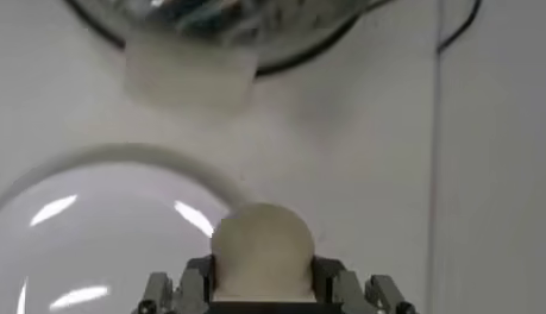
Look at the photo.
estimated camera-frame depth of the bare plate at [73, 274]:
38.4cm
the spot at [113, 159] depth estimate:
41.4cm
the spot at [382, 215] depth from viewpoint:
47.8cm
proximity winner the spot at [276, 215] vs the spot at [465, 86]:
the spot at [276, 215]
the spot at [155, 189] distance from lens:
40.3cm
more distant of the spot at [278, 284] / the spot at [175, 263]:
the spot at [175, 263]
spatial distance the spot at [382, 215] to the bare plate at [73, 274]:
35.5cm
